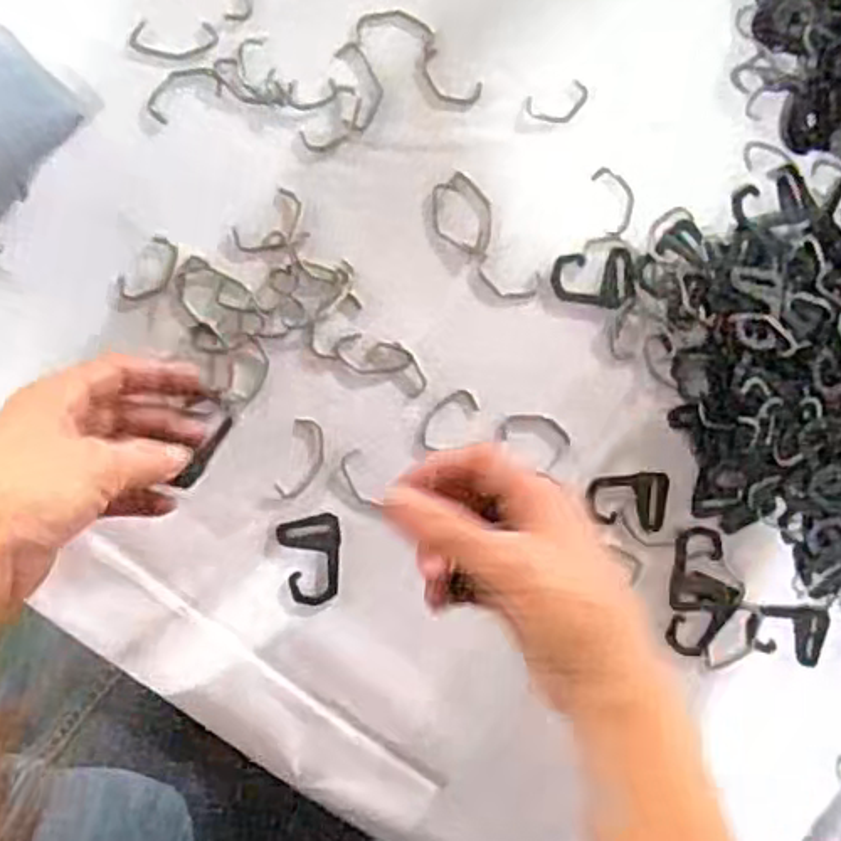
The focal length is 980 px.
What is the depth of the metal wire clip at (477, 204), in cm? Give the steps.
Opposite edges: (461, 172), (461, 251)
Physical size ≈ 3.8 cm
Size in the image = 251 - 172 = 79 px
Distance = focal length × physical size / size in the image = 980 × 3.8 / 79 = 47.1 cm
